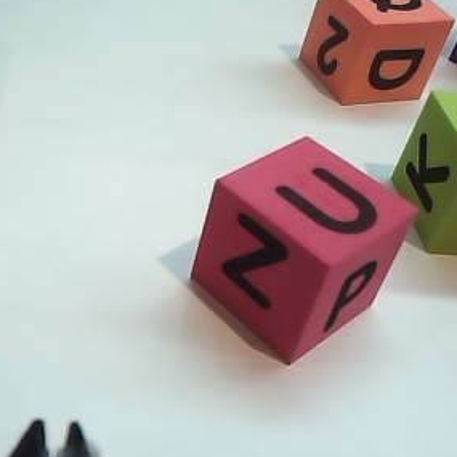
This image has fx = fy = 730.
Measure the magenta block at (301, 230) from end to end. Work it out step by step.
Actual size ≈ 7.3 cm
Edges: (239, 332), (344, 161)
Size in the image = √((344 - 239)² + (332 - 161)²) = 201 px
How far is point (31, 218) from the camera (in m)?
0.296
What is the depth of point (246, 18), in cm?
46.4
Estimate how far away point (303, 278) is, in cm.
23.4
